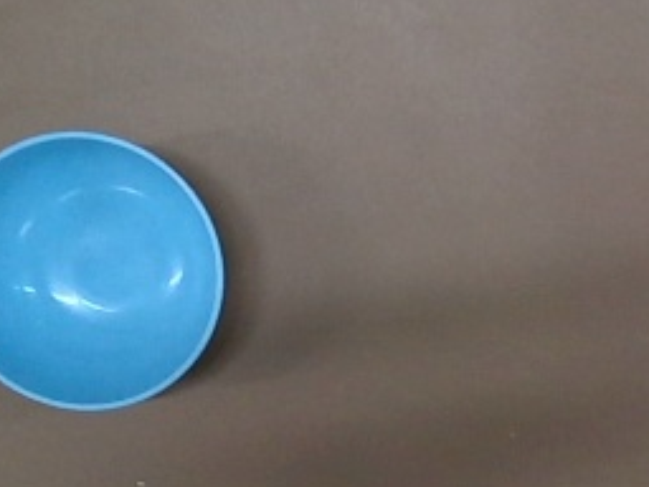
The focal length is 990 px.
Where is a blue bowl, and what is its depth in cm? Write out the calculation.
Position in the image: (82, 270)
Edges: (81, 133), (81, 409)
Apparent size = 409 - 133 = 276 px
Physical size: about 13.4 cm
Depth = focal length * physical size / apparent size = 990 * 13.4 / 276 = 48.1 cm
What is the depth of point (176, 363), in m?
0.485
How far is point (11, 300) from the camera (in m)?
0.494
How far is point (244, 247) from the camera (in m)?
0.523
